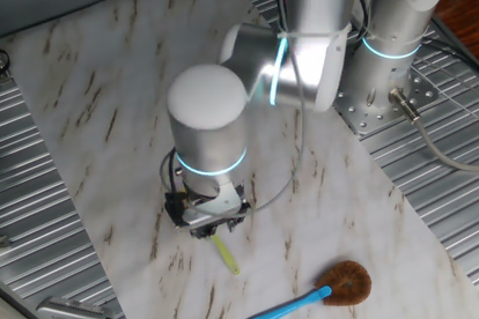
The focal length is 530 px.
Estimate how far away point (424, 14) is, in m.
0.987
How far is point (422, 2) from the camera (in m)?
0.953
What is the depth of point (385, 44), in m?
1.057
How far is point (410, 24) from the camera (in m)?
1.002
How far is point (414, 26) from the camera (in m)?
1.007
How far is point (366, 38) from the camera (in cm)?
109.0
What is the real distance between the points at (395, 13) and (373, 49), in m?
0.110
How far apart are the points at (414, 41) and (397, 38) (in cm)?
4.1
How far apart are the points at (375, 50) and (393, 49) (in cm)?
3.9
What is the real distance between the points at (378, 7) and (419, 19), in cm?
7.8
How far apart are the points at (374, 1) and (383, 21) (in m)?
0.043
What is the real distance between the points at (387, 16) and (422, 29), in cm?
8.3
